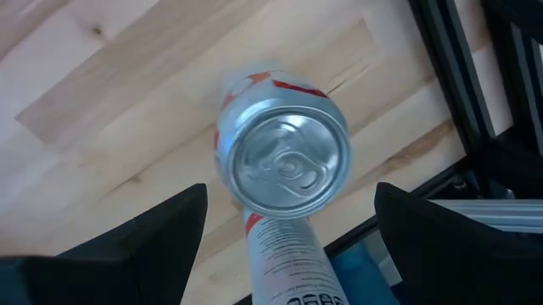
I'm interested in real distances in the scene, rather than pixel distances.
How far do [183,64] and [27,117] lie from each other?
12.7cm

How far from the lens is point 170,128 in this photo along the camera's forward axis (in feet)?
0.767

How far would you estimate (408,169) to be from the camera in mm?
290

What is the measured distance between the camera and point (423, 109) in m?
0.266

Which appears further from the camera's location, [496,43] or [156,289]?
[496,43]

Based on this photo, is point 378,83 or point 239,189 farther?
point 378,83

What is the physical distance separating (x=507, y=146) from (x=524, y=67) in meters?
0.074

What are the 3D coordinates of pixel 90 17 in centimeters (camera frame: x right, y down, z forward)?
(-12.8, -9.7, 19.4)

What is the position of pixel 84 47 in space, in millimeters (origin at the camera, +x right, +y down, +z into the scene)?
(-137, -78, 200)

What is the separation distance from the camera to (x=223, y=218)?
275 mm

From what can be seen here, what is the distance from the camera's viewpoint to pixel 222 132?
0.424 ft

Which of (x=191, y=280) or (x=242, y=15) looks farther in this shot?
(x=191, y=280)

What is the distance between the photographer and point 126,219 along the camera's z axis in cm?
25.7

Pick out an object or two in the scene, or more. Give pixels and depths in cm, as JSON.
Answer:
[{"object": "silver can", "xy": [288, 165], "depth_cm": 13.6}]

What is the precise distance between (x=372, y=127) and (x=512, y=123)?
15.3 cm

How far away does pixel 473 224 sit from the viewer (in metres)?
0.070

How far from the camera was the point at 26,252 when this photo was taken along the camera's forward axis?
0.253 metres

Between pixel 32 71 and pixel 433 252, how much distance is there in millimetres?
267
